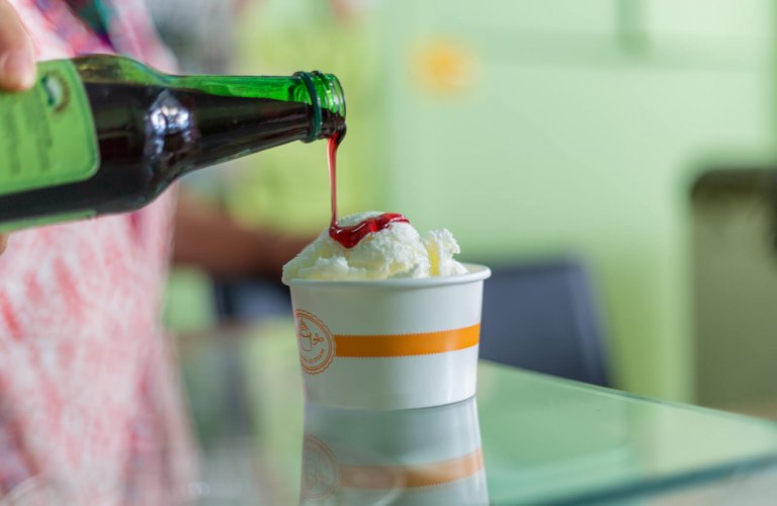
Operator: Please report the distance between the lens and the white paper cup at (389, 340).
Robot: Around 0.667 m.
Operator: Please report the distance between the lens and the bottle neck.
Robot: Around 0.690 m.
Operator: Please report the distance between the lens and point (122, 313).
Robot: Around 0.903 m.
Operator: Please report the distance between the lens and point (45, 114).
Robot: Around 0.603 m.
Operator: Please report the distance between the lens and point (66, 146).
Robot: Around 0.608 m.
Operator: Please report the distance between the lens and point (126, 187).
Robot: Around 0.675 m.
